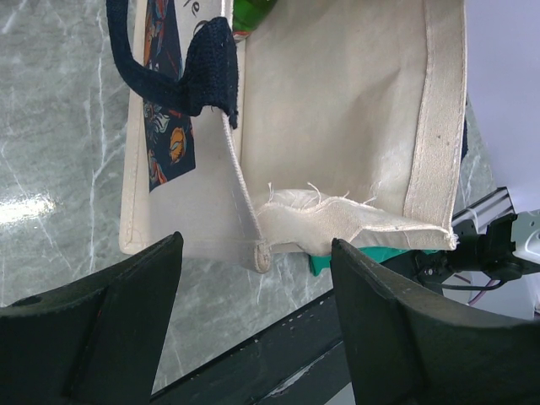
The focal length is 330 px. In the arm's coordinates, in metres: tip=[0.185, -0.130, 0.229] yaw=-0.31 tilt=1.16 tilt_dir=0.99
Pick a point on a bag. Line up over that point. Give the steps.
Bag: at (343, 147)
Going straight down, the gripper lands at: (255, 243)
Gap right in the image ≈ 0.125 m
Gap up in the image ≈ 0.096 m
Image right, in the arm's axes = (cos(yaw), sin(yaw)) = (cos(-0.31), sin(-0.31)) = (0.952, -0.305)
Image up, in the arm's axes = (-sin(yaw), cos(yaw)) = (0.305, 0.952)
Move = gap right × image right + gap up × image up = 0.125 × (0.952, -0.305) + 0.096 × (0.305, 0.952) = (0.148, 0.053) m
New position = tip + move = (0.185, -0.130) + (0.148, 0.053) = (0.333, -0.077) m
Distance to move = √(0.148² + 0.053²) = 0.157 m
Lined up to begin with (within 0.02 m)? 0.157 ≥ 0.02, so no
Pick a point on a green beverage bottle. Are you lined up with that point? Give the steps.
Green beverage bottle: at (242, 24)
Going straight down, the gripper lands at: (255, 243)
Gap right in the image ≈ 0.077 m (measured in the arm's xy plane; from this camera angle, the point appears left of the landing spot)
Gap up in the image ≈ 0.281 m
Image right, in the arm's axes = (cos(yaw), sin(yaw)) = (cos(-0.31), sin(-0.31)) = (0.952, -0.305)
Image up, in the arm's axes = (-sin(yaw), cos(yaw)) = (0.305, 0.952)
Move = gap right × image right + gap up × image up = 0.077 × (0.952, -0.305) + 0.281 × (0.305, 0.952) = (0.159, 0.244) m
New position = tip + move = (0.185, -0.130) + (0.159, 0.244) = (0.344, 0.114) m
Distance to move = √(0.159² + 0.244²) = 0.291 m
Lined up (within 0.02 m)? 0.291 ≥ 0.02, so no
